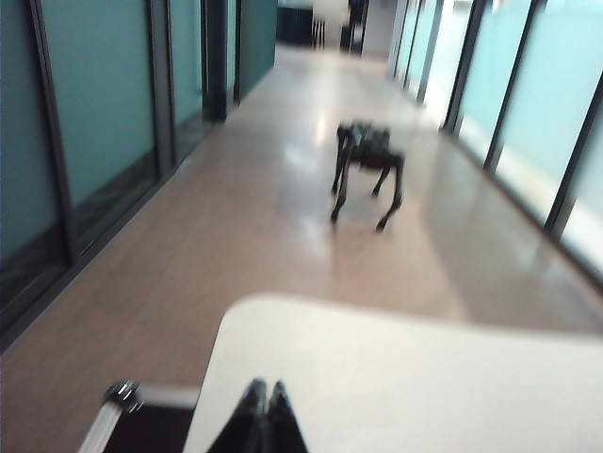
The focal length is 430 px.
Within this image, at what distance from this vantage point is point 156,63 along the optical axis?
2134mm

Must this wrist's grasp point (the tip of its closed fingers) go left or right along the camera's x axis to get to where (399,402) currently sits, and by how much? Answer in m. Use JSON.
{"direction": "right", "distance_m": 0.079}

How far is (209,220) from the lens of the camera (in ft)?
6.473

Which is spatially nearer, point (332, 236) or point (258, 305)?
point (258, 305)

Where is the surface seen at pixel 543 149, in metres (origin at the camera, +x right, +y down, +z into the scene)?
(1.325, -0.442, 2.438)

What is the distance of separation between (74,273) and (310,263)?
34.41 inches

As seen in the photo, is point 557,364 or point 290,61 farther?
point 290,61

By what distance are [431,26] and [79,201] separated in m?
3.852

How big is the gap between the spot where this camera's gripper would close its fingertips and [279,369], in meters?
0.265

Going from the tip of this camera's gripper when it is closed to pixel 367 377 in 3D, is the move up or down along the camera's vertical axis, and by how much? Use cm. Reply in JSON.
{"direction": "down", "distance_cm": 8.5}

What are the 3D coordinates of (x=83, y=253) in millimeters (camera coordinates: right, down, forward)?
(-842, 96, 1601)

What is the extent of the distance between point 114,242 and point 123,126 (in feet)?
1.653

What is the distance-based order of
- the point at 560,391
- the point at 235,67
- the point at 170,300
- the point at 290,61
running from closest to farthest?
the point at 560,391 < the point at 170,300 < the point at 235,67 < the point at 290,61

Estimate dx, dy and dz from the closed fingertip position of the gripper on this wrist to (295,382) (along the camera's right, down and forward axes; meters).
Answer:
(-0.002, 0.084, 0.242)

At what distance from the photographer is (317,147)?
3112 millimetres

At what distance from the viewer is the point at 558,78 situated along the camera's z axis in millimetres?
2332

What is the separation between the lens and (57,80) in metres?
1.413

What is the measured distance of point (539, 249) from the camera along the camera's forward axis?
218.4 cm

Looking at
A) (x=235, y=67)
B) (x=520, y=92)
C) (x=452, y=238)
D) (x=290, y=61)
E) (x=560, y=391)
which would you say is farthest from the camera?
(x=290, y=61)

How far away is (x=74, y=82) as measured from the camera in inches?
59.20

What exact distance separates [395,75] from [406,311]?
14.168 ft

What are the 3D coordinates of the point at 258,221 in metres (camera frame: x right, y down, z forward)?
(-0.241, -0.030, 2.024)

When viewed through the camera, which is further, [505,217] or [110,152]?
[505,217]

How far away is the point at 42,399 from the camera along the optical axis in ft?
3.555

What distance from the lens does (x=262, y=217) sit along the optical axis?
2.069 metres

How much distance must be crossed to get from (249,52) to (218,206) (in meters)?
2.078

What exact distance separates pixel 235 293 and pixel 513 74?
7.823 feet
